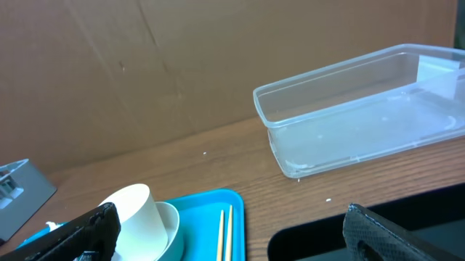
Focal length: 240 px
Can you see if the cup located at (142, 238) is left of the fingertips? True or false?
true

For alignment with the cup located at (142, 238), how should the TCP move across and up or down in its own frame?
left: 4.1 inches and down: 6.3 inches

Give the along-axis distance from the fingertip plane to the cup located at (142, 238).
around 5.0 inches

